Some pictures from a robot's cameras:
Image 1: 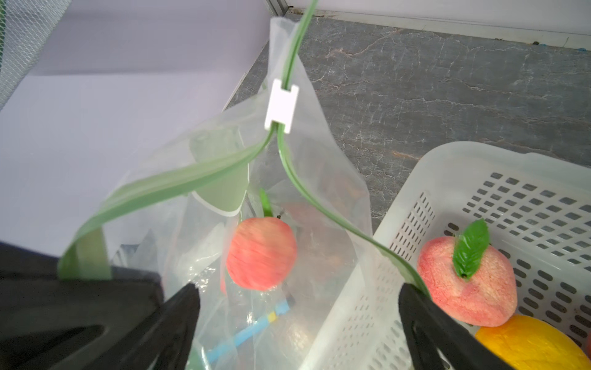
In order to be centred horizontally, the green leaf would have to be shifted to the left.
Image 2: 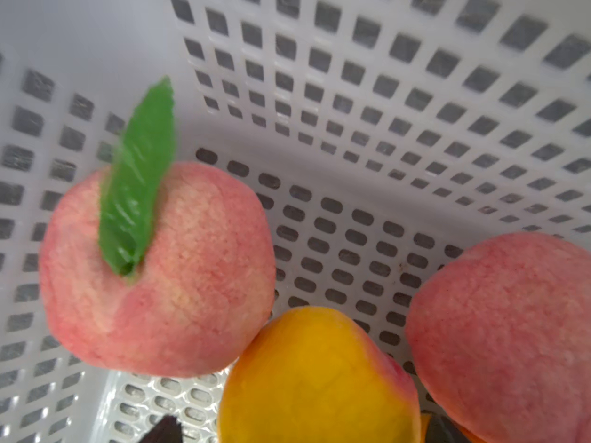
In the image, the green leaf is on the left.
